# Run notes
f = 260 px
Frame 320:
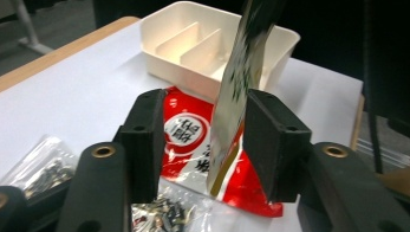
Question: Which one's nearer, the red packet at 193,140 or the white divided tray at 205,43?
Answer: the red packet

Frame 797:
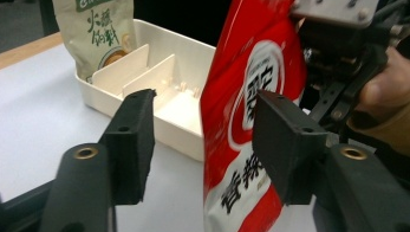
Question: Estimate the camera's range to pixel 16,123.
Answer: 31.5 cm

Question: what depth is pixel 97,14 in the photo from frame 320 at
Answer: 141.3 cm

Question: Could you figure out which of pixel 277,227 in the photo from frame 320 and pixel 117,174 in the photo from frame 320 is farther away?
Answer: pixel 277,227 in the photo from frame 320

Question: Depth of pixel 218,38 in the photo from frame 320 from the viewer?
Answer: 48.4 cm

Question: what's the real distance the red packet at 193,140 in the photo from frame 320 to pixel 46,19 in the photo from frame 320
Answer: 227.1 cm

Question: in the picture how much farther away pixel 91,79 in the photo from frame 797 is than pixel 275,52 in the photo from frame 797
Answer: 15.4 cm

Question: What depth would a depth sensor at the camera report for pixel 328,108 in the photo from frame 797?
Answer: 21.1 cm

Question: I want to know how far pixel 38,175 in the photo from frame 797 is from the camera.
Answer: 26.6 cm

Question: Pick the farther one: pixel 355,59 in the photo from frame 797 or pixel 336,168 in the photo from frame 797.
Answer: pixel 355,59 in the photo from frame 797

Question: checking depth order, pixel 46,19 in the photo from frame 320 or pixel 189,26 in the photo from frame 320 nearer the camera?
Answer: pixel 189,26 in the photo from frame 320

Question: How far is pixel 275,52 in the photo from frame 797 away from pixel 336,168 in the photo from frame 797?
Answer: 11.3 cm

